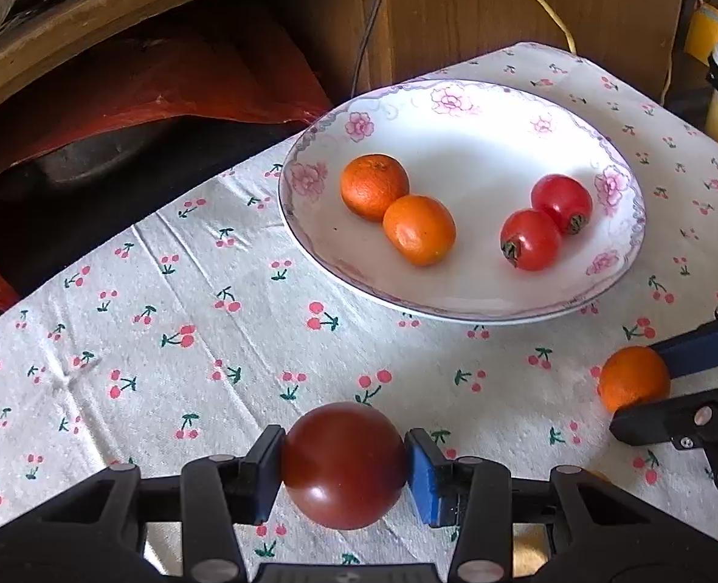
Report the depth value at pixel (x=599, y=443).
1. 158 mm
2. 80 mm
1
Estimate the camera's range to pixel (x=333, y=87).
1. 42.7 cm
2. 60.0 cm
1
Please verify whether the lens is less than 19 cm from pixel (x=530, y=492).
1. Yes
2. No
1
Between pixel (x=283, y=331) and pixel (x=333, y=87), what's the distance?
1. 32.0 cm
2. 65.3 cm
1
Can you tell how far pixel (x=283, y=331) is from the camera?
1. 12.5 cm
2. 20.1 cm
2
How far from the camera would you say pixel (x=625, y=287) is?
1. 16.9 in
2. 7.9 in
2
